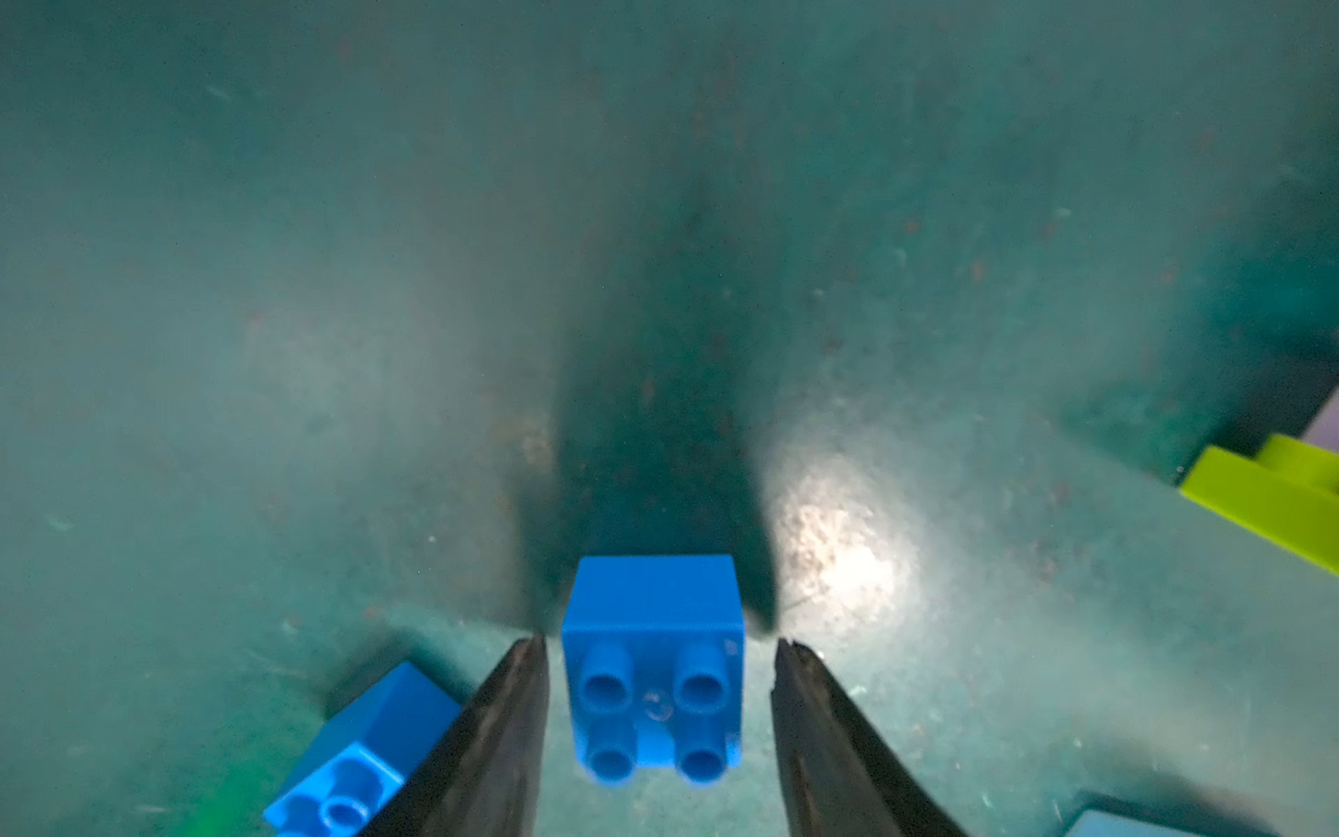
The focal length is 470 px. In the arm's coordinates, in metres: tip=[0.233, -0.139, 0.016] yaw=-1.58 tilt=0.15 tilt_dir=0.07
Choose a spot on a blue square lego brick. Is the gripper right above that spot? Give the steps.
Blue square lego brick: pixel (653, 623)
Going straight down, the gripper lands at: (662, 671)
Offset right in the image ≈ -0.001 m
Offset up in the image ≈ 0.021 m
Image right, in the arm's axes = (cos(yaw), sin(yaw)) = (cos(-1.58), sin(-1.58)) = (-0.009, -1.000)
Image up, in the arm's axes = (-sin(yaw), cos(yaw)) = (1.000, -0.009)
Move = offset right × image right + offset up × image up = -0.001 × (-0.009, -1.000) + 0.021 × (1.000, -0.009) = (0.021, 0.001) m
Goal = tip + move = (0.233, -0.139) + (0.021, 0.001) = (0.254, -0.138) m
Length of the move = √(0.021² + 0.001²) = 0.021 m
Lined up (within 0.02 m)? 0.021 ≥ 0.02, so no
